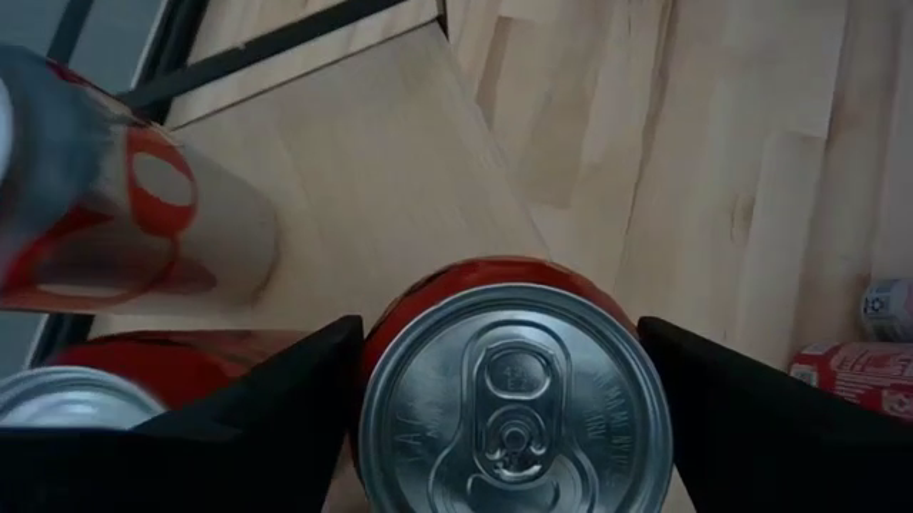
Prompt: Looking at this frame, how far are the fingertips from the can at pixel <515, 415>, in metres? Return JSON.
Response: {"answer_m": 0.032}

